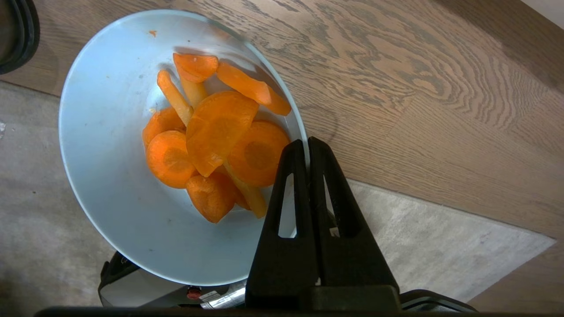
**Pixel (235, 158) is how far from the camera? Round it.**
15 centimeters

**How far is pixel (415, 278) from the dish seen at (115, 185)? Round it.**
120 centimeters

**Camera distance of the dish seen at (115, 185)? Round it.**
15 centimeters

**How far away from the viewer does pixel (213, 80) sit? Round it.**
15 centimeters

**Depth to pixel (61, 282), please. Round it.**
84 centimeters

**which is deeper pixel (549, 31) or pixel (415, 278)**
pixel (415, 278)

